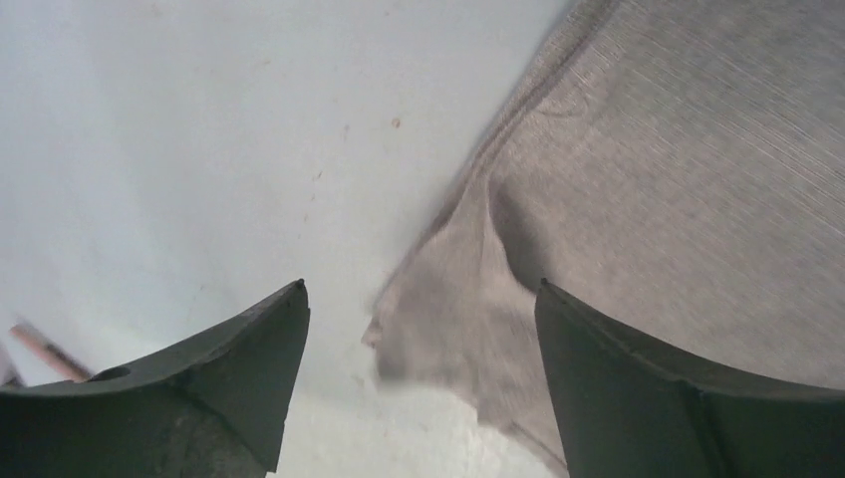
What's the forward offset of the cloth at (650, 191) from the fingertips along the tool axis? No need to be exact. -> The cloth at (650, 191): 2 inches.
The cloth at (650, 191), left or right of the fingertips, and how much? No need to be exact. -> Should be 4 inches to the right.
